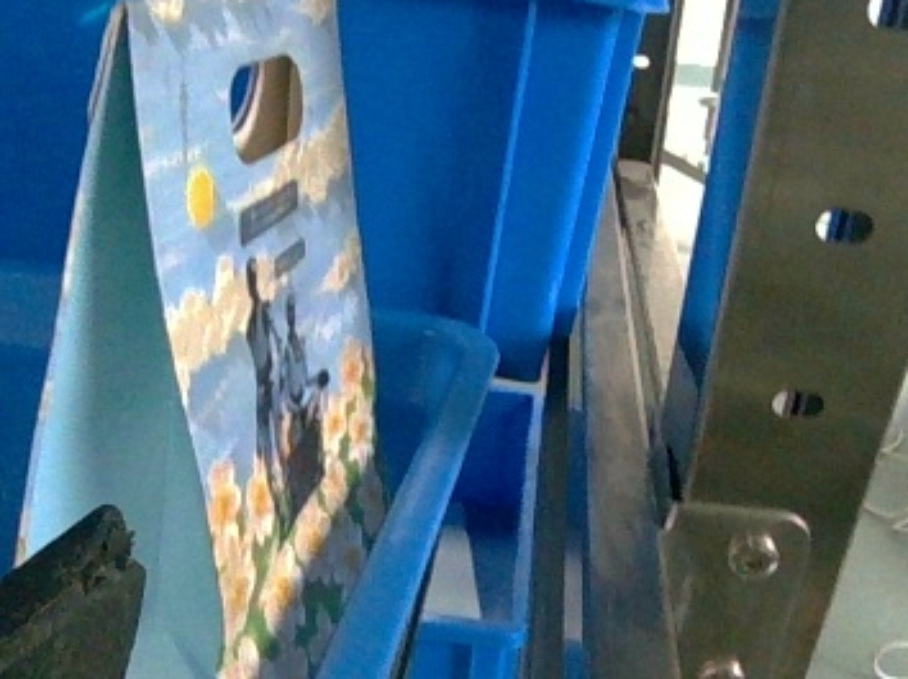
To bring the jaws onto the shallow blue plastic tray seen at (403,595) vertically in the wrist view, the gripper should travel 10.1 centimetres down.
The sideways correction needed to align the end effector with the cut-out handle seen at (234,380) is 5.8 centimetres left.
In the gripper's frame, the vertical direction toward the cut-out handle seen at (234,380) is down.
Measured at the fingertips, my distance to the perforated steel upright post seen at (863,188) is 15.6 centimetres.
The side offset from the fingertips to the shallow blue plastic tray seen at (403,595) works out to 2.5 centimetres left.
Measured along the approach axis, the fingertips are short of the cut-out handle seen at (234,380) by 9.5 centimetres.
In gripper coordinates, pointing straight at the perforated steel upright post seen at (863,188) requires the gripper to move down.
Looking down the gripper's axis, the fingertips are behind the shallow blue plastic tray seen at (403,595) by 9.0 centimetres.
